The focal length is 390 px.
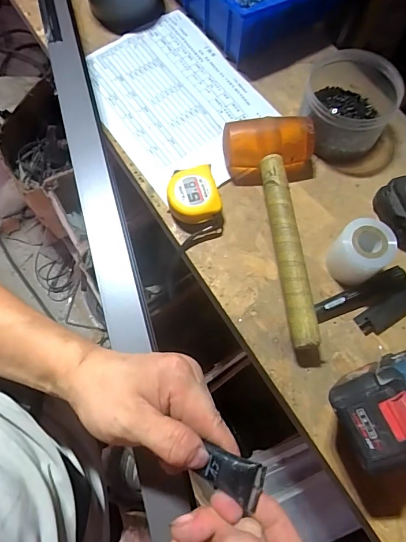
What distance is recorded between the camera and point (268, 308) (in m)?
0.458

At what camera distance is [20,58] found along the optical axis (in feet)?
5.862

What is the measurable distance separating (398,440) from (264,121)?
0.360 m

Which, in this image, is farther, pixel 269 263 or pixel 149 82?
pixel 149 82

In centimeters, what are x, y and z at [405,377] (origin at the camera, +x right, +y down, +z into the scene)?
(16.9, 8.9, 32.8)

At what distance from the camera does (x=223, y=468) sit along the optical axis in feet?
0.835

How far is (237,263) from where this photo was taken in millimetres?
475

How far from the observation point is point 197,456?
0.833 feet

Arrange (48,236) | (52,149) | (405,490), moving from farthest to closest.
(48,236) > (52,149) > (405,490)

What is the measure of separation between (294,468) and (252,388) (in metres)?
0.234

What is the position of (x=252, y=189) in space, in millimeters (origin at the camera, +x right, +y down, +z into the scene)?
(65, -106, 510)

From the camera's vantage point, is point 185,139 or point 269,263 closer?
point 269,263

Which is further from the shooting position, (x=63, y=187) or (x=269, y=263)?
(x=63, y=187)

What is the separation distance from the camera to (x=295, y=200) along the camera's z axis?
505 millimetres

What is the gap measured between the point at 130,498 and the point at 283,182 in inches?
43.62

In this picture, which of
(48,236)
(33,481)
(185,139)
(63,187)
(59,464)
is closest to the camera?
(33,481)

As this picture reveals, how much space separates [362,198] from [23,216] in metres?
1.342

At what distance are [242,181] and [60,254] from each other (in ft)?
3.577

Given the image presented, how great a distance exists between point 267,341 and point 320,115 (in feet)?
0.950

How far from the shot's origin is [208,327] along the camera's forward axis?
2.821 feet

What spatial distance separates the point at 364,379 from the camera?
329 mm

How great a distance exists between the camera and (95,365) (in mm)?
284

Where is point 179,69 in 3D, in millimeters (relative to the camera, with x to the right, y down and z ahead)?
(-34, -298, 574)
